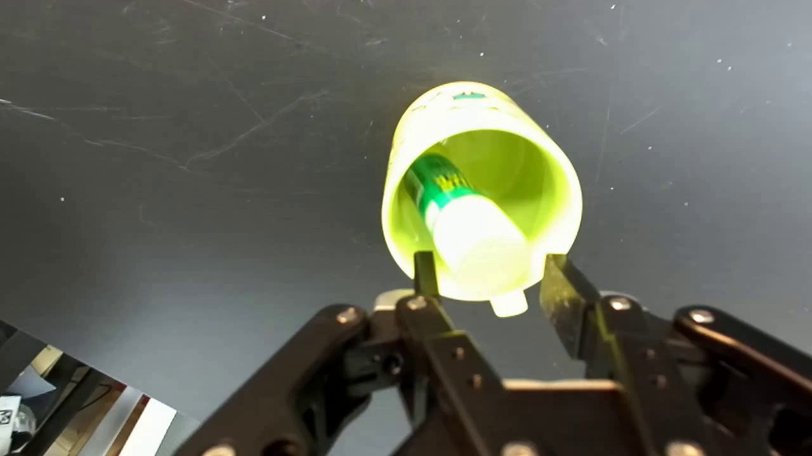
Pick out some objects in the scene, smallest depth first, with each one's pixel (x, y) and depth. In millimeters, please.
green white glue stick: [485, 252], 176 mm
yellow cup: [504, 153], 278 mm

